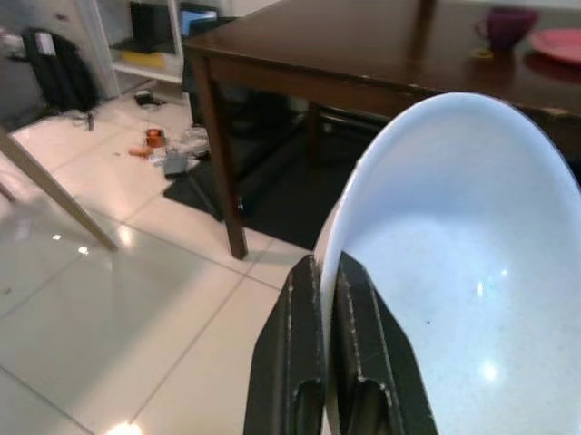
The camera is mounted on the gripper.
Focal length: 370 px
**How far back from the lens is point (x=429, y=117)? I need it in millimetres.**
It's 115 mm away.

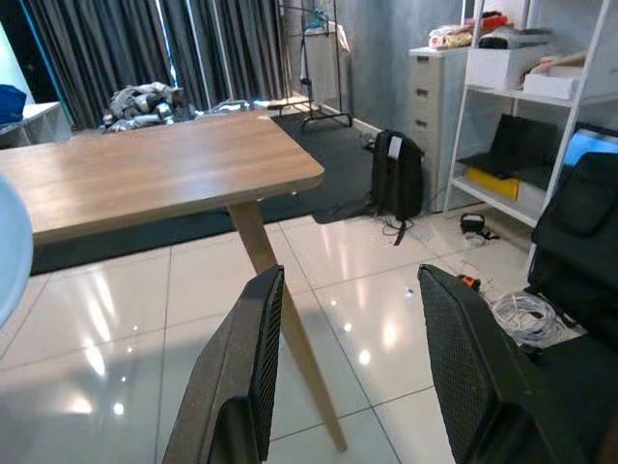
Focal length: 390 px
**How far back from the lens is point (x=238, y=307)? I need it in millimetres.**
It's 90 mm away.

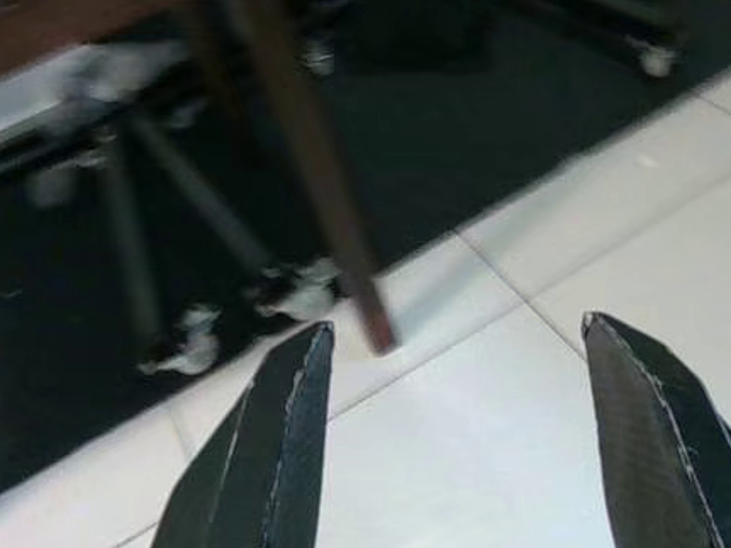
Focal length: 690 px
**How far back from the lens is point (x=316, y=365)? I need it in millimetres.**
It's 102 mm away.

